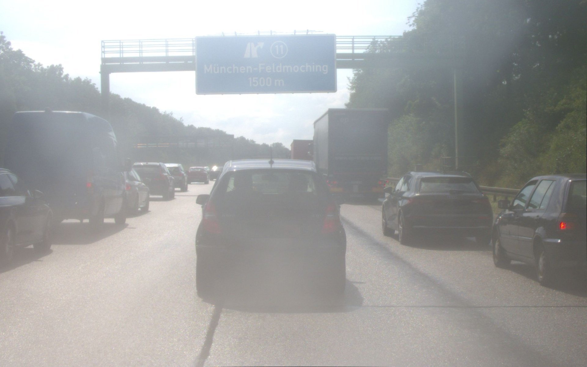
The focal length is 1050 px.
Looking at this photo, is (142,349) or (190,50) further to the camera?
(190,50)

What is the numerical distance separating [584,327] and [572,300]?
1888 millimetres

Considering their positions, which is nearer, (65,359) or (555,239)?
(65,359)

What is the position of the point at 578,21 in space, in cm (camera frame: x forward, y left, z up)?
(6498, -1778, 973)

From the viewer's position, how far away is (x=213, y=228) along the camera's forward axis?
38.4 ft

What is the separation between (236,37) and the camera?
195 feet

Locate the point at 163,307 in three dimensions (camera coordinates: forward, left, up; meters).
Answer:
(11.14, 1.36, -1.35)

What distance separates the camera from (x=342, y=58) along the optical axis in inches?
2342

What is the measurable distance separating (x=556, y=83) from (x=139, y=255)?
48505mm

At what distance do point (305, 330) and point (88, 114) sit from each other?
43.9 ft

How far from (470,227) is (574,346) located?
34.7 ft

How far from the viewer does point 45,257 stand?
1710cm

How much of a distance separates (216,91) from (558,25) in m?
19.6

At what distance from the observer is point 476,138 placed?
7003 cm

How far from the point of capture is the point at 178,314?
10.7 metres

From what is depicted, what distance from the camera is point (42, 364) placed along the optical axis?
26.6ft

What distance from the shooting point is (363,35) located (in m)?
59.4

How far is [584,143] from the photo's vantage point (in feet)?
146

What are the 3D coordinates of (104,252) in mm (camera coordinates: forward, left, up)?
(17901, 3204, -1232)

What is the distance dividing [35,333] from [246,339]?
192 centimetres

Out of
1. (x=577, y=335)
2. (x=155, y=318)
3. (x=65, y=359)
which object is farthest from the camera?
(x=155, y=318)

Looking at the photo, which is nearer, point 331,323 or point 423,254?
point 331,323

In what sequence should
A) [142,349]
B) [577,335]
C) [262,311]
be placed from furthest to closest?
[262,311] > [577,335] > [142,349]
